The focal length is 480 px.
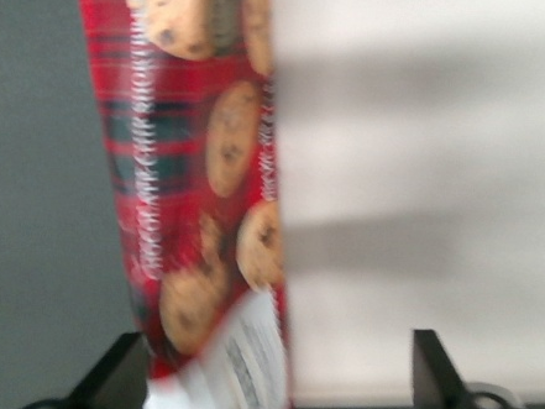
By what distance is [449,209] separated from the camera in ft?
0.758

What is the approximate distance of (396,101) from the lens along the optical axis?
0.219m

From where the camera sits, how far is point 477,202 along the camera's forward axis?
22.6 cm

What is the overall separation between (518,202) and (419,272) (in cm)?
6.1

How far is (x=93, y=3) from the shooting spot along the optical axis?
141 millimetres

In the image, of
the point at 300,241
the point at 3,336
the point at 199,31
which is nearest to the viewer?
the point at 199,31

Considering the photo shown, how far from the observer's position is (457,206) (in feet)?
0.753

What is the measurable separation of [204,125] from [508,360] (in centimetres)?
20.6

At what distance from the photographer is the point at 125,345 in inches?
5.61

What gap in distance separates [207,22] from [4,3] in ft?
0.504

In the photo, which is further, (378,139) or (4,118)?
(4,118)

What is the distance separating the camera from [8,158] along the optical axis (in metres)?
0.281

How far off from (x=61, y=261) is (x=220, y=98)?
179 mm

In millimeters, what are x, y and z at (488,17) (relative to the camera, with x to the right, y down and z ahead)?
(94, -81, 197)

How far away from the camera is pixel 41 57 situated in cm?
25.4

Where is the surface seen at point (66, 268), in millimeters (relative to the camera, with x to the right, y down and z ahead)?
(-124, 38, 301)

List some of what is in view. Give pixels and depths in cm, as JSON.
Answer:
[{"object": "red cookie box", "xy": [194, 156], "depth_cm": 16.5}]

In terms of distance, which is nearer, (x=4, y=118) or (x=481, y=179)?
(x=481, y=179)
